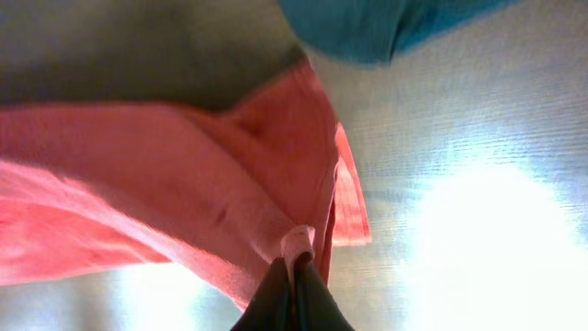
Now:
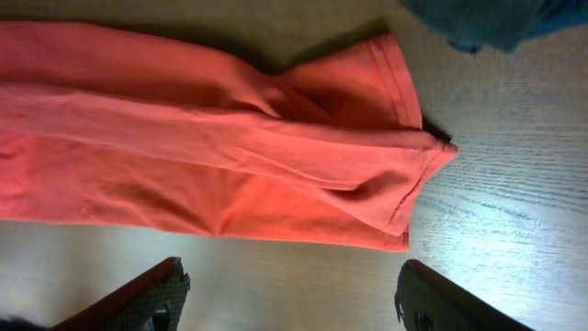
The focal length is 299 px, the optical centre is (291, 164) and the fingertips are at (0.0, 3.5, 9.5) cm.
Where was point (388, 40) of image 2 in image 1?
[304, 66]
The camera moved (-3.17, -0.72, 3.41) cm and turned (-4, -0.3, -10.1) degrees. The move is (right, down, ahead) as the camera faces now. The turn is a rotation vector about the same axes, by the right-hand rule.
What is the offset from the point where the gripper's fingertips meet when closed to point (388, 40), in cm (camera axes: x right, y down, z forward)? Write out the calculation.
In image 1: (304, 66)
Lens distortion: small
Without the rotation = (304, 66) rotated by (4, 0.3, 10.1) degrees = (325, 46)
Disparity in x = 325 - 388 = -63 px
Pixels from centre = 325 - 291 = 34 px
Depth = (focal length * move right - pixels from centre * move ahead) / disparity = (299 * (-3.17) - 34 * 3.41) / (-63) = (-947.83 - 115.94) / (-63) = -1063.77 / (-63) = 16.9 cm
Right of the camera = (x - centre x) * depth / focal length = (388 - 291) * 16.9 / 299 = 5.5 cm
Down from the camera = (y - centre y) * depth / focal length = (40 - 164) * 16.9 / 299 = -7.0 cm
From the fingertips = (right, down, depth) - fingertips = (5.5, -7.0, 16.9) - (0.0, 3.5, 9.5) = (5.5, -10.5, 7.4) cm
Between the fingers? no
